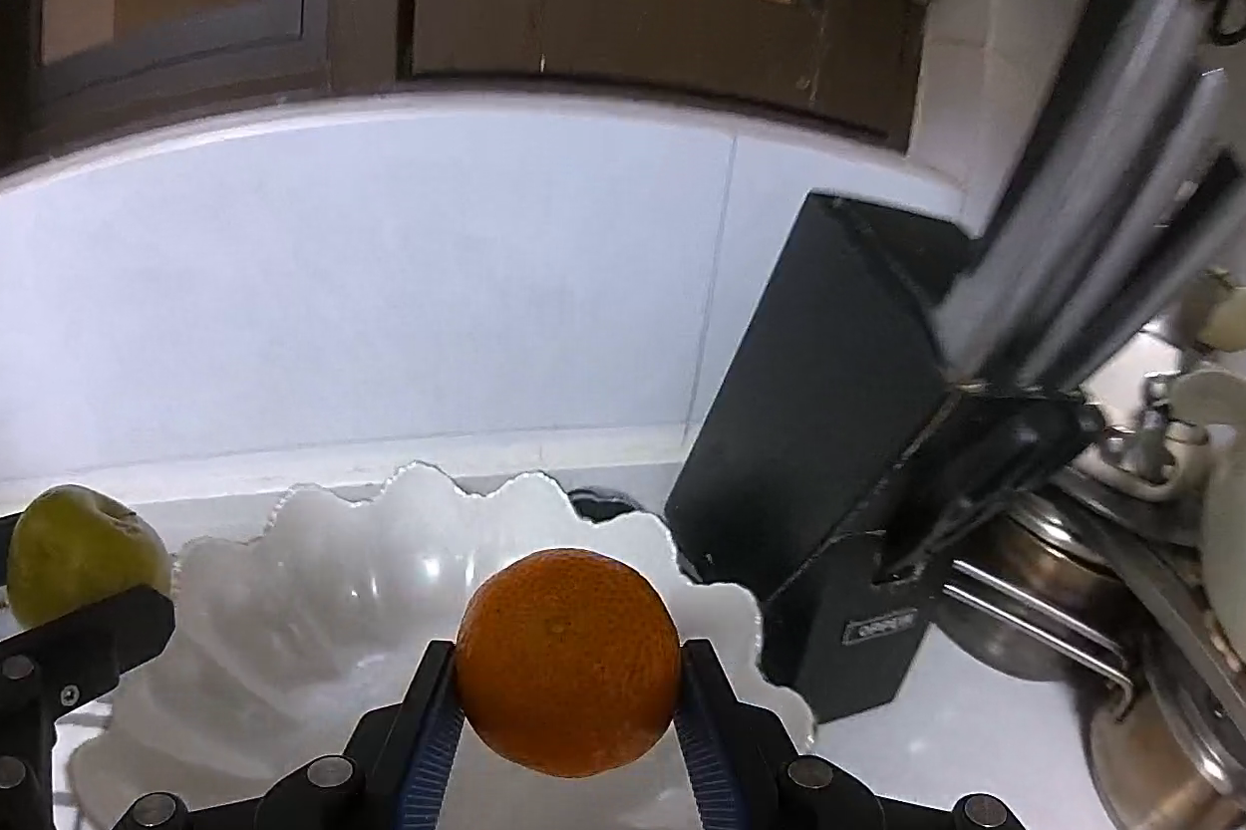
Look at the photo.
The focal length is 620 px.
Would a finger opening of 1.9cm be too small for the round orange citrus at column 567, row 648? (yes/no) Yes.
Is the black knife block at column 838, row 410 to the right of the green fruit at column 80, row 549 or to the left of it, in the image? right
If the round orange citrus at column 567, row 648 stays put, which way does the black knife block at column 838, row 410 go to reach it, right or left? left
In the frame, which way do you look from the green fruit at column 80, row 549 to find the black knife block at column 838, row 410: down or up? up
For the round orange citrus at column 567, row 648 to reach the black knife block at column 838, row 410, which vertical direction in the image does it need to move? up
